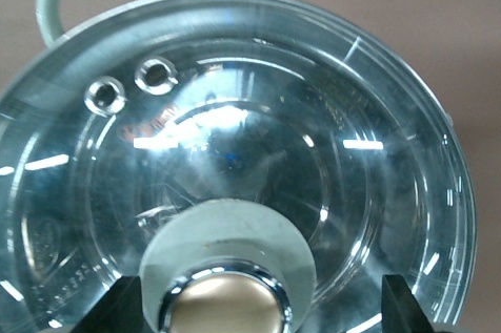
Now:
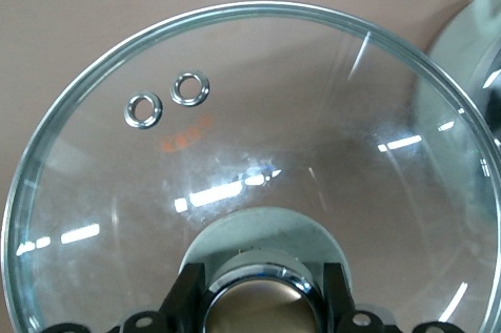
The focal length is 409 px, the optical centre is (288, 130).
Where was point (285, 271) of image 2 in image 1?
moved
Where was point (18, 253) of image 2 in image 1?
moved
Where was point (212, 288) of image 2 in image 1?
moved
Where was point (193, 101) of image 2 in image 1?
moved
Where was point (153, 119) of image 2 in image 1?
moved
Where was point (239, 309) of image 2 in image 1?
moved
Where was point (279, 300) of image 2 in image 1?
moved
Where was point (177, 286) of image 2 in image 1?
on the gripper
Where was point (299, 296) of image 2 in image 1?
moved
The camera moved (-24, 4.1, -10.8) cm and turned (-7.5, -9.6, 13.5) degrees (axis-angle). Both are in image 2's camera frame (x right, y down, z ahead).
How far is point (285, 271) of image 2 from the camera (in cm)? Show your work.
In image 1: it moved, so can't triangulate
Depth by eye ≈ 13.9 cm
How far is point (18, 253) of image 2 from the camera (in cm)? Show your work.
In image 1: it moved, so can't triangulate
Depth by eye ≈ 20.3 cm
